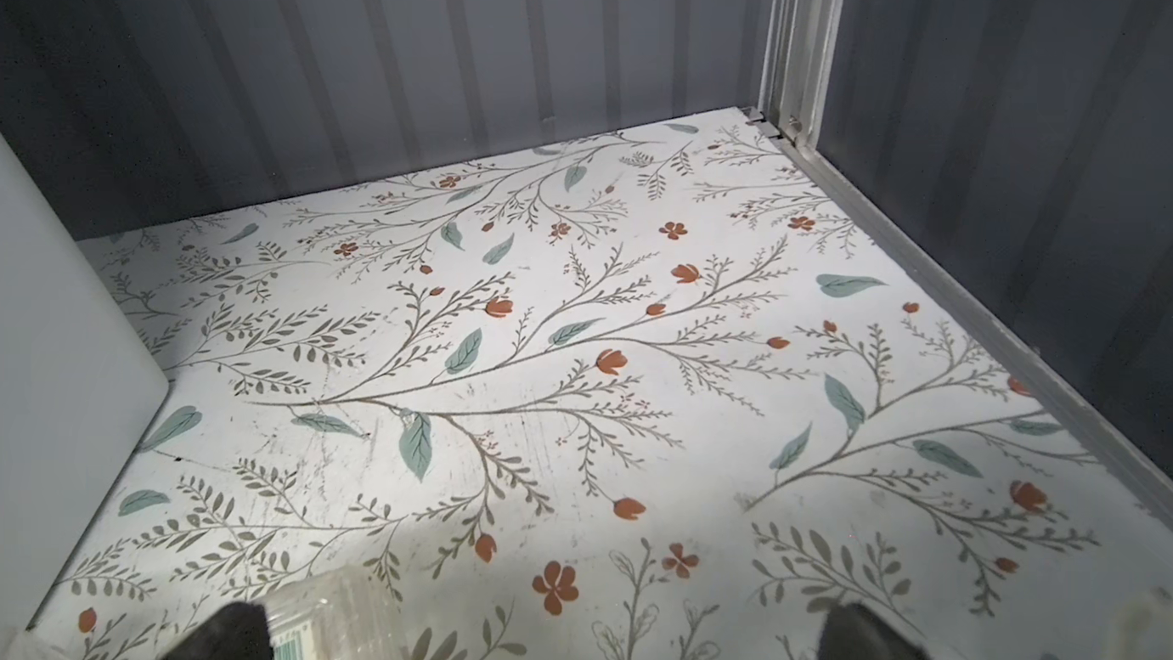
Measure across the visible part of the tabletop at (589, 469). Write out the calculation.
True size ~ 41.4 cm
Endpoints: (124, 469), (1126, 469)
Size in the image = 1126 - 124 = 1002 px
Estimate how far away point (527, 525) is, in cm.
22.4
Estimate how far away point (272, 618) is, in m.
0.14
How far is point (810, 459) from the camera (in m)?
0.23
